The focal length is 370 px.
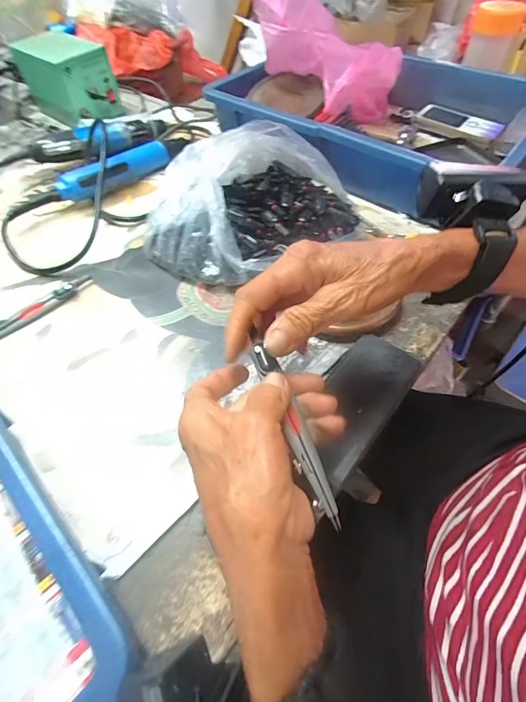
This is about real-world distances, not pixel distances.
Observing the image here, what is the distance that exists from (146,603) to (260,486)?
154 millimetres

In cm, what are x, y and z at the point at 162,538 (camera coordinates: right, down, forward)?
(-7.0, 13.1, 25.5)

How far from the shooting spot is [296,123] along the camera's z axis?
459 millimetres

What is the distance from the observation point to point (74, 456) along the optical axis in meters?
0.295

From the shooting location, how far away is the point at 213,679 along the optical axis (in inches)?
5.66

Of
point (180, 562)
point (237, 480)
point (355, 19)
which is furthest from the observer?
point (355, 19)

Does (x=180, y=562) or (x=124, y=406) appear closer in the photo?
(x=180, y=562)

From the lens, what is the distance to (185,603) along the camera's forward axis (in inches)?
9.23

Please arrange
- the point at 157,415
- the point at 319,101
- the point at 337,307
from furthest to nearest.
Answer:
the point at 319,101, the point at 157,415, the point at 337,307

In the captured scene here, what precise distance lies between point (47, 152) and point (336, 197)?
0.407m

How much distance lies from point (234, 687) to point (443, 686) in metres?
0.212

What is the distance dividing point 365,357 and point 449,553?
16.9 centimetres

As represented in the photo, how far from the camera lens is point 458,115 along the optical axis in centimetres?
55.3

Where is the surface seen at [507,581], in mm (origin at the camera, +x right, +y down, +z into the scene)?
(157, 148, 234)

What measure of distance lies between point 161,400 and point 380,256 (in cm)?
21.6

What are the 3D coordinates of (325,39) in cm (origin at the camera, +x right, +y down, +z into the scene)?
(7.9, -39.2, 46.1)

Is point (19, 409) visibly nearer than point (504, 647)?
No

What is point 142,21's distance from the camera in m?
0.791

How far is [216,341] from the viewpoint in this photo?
1.171ft

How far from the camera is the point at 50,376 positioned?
0.339 m

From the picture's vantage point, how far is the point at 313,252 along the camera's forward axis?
21.2 cm

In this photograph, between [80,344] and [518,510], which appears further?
[80,344]

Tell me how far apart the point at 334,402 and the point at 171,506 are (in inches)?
5.92
